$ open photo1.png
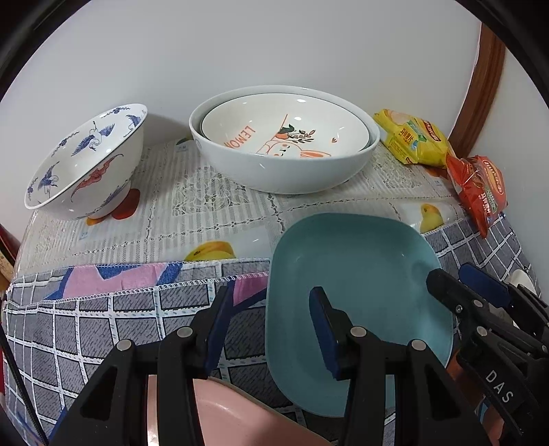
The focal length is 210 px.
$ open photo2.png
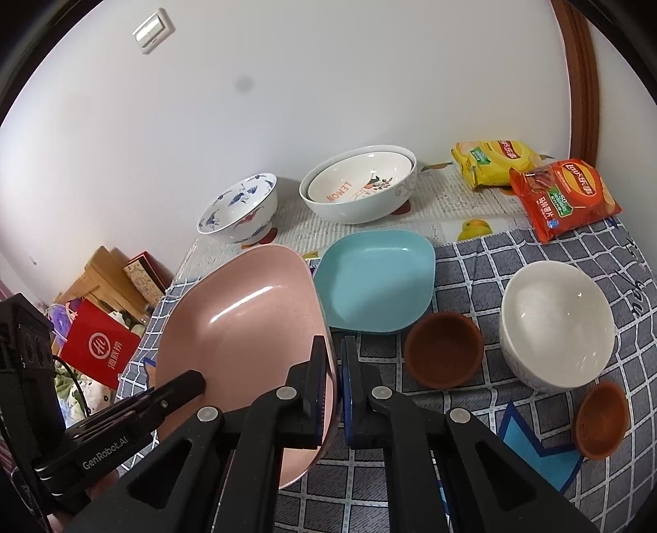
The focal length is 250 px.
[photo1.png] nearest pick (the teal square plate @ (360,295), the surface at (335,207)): the teal square plate @ (360,295)
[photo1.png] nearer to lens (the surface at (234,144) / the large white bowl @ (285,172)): the large white bowl @ (285,172)
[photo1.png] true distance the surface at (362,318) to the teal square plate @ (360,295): 2 cm
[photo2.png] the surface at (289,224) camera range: 47 cm
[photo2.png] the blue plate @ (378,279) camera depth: 30 cm
